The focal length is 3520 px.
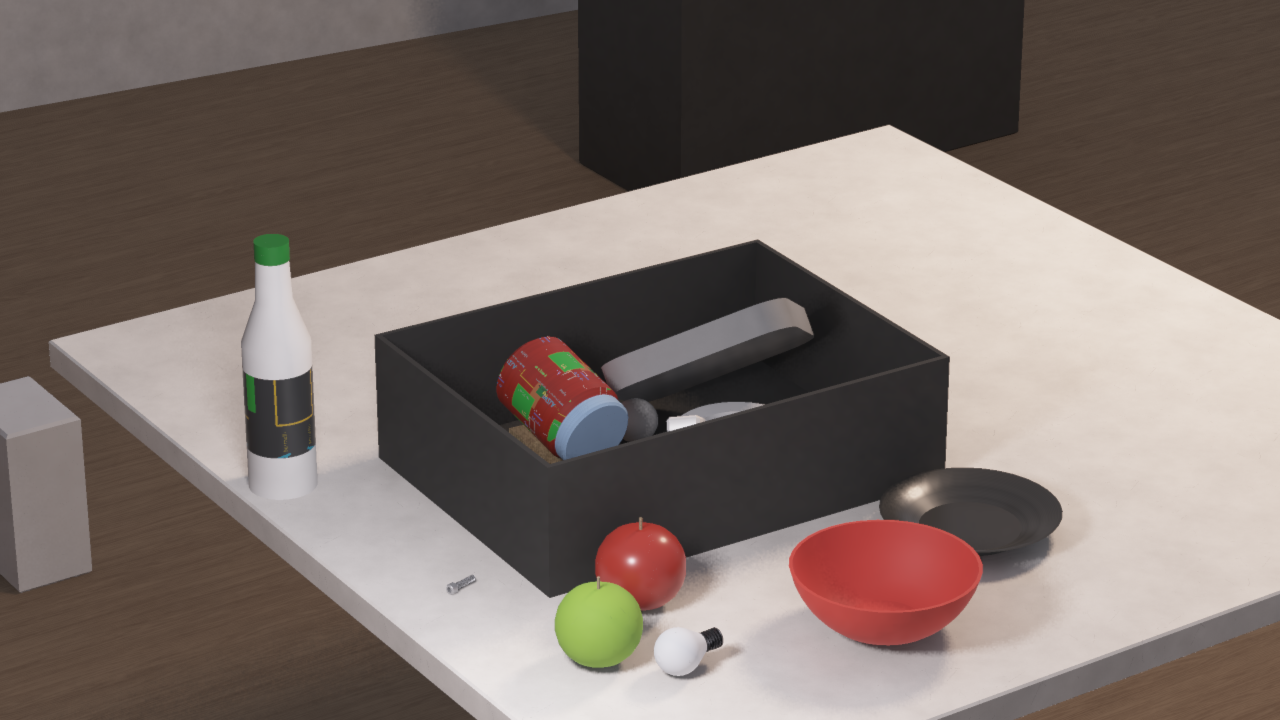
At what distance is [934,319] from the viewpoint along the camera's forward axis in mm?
3383

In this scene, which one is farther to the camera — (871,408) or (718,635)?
(871,408)

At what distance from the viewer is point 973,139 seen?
560.4 centimetres

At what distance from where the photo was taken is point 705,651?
2774 mm

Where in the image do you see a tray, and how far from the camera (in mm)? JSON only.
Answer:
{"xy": [709, 351], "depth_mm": 3041}

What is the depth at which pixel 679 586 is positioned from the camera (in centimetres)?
285.3

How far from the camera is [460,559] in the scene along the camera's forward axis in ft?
9.670

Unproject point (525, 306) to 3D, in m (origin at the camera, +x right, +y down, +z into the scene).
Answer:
(-0.102, -0.048, 3.136)

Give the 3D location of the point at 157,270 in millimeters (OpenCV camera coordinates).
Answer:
(-708, -131, 5167)

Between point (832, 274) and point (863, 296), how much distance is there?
60mm

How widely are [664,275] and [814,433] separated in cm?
29.8

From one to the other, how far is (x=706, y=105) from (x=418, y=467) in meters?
2.290

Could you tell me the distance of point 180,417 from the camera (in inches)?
125.64

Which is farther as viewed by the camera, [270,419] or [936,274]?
[936,274]

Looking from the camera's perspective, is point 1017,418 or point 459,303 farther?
point 459,303

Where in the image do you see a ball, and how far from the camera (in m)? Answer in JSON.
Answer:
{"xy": [640, 419], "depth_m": 3.114}

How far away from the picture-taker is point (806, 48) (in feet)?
17.524

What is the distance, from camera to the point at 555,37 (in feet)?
19.897

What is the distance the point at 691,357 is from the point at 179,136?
108.01 inches
